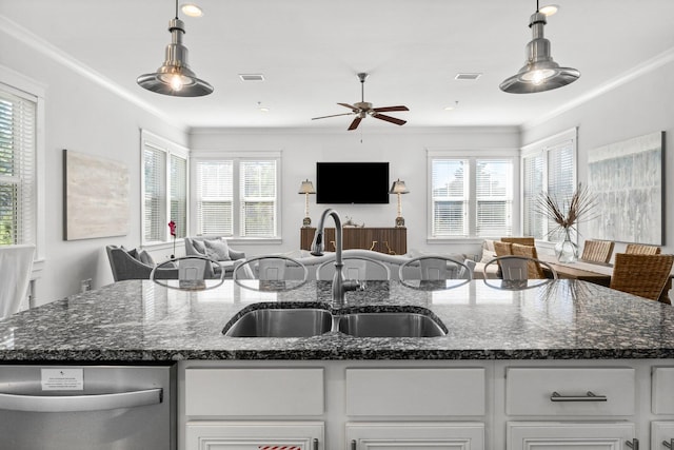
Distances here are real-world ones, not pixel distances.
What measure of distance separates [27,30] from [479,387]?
176 inches

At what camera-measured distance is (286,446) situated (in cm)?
108

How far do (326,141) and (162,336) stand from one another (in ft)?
22.7

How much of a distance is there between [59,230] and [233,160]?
3.93 meters

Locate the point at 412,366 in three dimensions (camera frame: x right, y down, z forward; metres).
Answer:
(0.19, 0.36, 1.09)

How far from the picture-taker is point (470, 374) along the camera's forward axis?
108cm

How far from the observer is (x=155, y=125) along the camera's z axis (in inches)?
255

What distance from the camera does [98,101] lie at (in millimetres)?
4977

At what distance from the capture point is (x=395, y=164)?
7832mm

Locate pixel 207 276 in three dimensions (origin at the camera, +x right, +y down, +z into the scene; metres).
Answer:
(-1.61, 0.64, 5.34)

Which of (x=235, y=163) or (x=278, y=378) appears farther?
(x=235, y=163)

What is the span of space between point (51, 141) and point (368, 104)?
126 inches

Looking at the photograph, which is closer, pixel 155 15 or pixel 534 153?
pixel 155 15

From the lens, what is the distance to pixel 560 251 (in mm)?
4254

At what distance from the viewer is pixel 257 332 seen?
166 centimetres

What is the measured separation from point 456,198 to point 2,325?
732cm

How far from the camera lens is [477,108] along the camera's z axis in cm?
635

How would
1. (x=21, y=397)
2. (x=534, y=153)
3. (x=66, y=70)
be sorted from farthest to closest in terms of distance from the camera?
(x=534, y=153)
(x=66, y=70)
(x=21, y=397)

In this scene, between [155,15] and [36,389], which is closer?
[36,389]

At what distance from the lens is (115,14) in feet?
11.0

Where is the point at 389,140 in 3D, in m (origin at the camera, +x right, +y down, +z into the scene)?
(0.95, -1.54, 7.82)

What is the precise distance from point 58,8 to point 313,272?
9.32 ft

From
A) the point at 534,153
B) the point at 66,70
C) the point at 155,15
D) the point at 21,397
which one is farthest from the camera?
the point at 534,153
